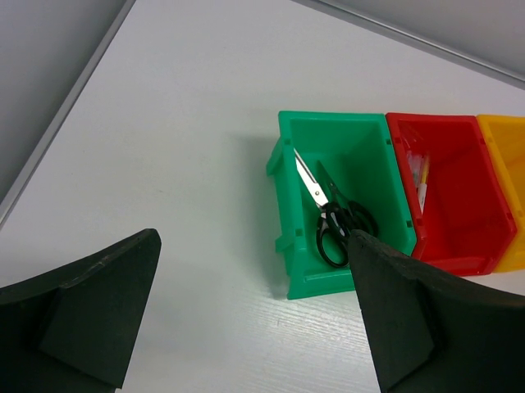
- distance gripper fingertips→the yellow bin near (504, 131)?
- 38.4 cm
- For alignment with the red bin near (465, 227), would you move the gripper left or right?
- Right
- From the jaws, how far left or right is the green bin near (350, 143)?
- Right 10.3 cm
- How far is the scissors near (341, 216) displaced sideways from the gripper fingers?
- Right 8.5 cm
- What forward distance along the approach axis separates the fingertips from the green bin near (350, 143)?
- 19.8 cm
